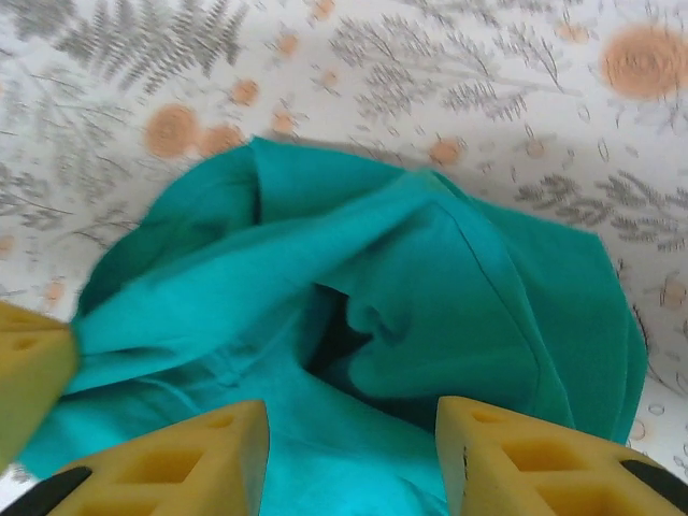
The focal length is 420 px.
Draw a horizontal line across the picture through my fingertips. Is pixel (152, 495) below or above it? below
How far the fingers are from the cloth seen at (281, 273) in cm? 4.4
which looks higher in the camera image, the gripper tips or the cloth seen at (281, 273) the cloth seen at (281, 273)
